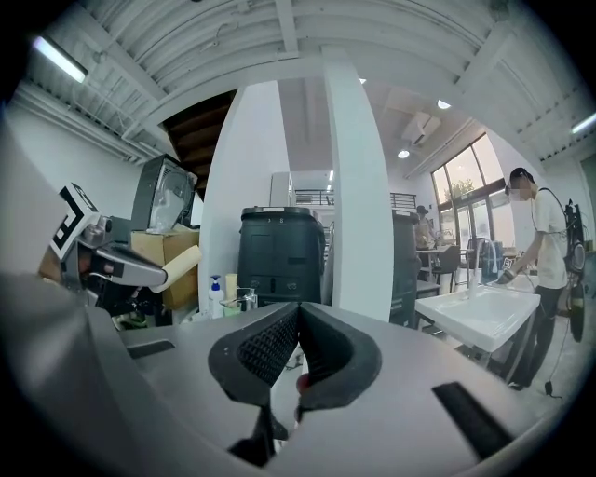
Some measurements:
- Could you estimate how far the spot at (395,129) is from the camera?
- about 345.4cm
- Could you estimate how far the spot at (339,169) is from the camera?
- about 54.6cm
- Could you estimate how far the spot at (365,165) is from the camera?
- about 52.8cm
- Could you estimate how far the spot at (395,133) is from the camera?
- about 363.7cm
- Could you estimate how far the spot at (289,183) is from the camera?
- about 206.7cm
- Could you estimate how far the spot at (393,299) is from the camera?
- about 76.6cm
